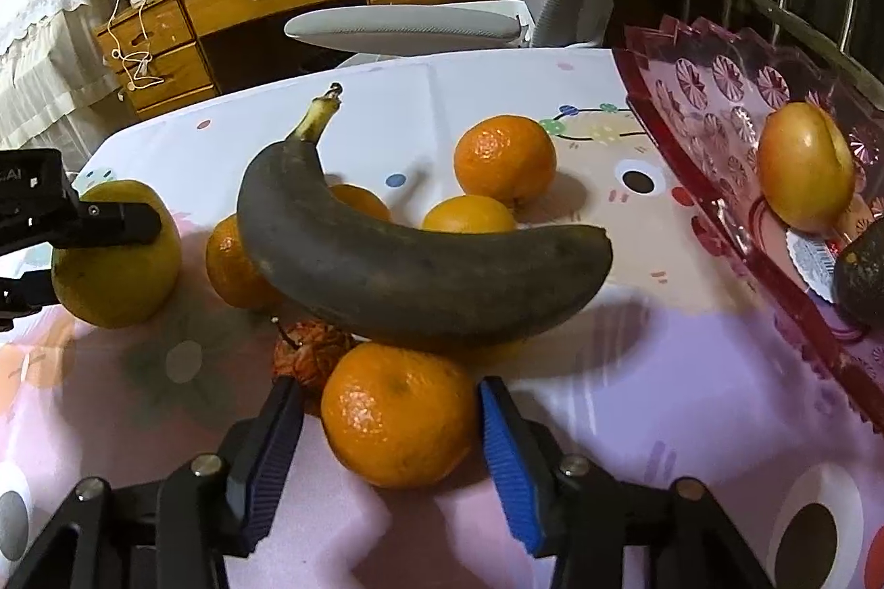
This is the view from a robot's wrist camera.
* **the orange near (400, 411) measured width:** 0.04 meters
